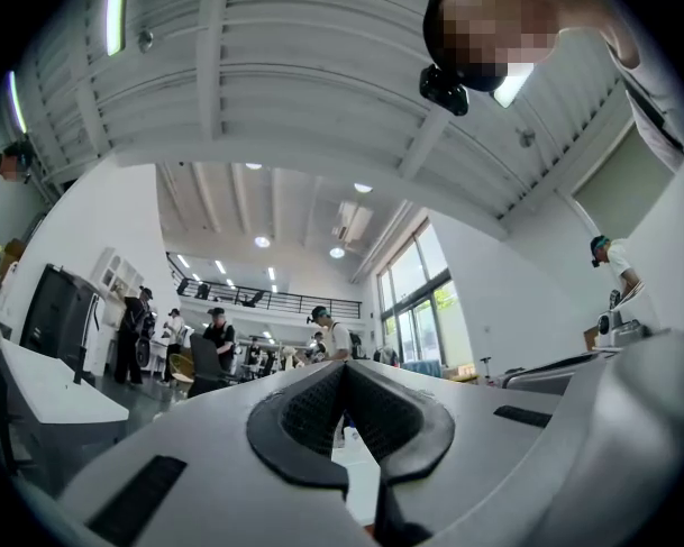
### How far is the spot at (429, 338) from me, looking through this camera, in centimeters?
369.8 centimeters

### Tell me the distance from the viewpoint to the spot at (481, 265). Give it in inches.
95.3 inches

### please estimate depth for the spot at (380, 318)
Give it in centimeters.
593.5 centimeters

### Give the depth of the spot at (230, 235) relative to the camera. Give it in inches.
255.8 inches

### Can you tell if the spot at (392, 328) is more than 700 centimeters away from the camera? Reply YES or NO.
NO

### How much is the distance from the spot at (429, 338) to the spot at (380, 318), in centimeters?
235.8 centimeters

